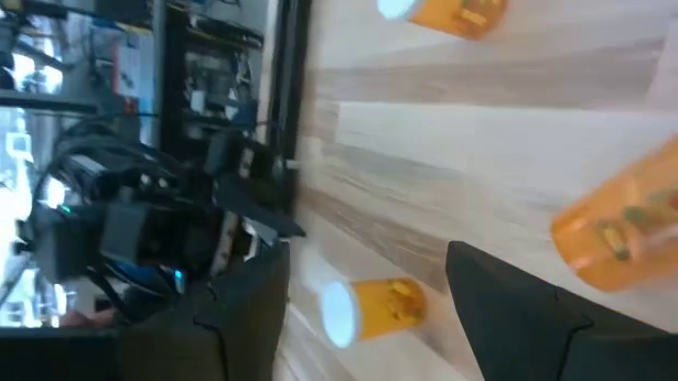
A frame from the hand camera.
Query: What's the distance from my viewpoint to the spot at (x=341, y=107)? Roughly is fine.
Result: The camera is 0.38 m from the spot at (x=341, y=107).
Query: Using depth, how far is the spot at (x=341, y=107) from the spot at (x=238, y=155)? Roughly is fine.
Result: About 0.13 m, straight-line.
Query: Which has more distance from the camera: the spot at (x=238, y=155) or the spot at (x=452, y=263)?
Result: The spot at (x=238, y=155) is deeper.
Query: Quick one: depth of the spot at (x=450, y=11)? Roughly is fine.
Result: Looks like 0.21 m.
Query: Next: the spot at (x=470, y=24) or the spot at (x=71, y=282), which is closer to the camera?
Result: The spot at (x=470, y=24) is nearer the lens.
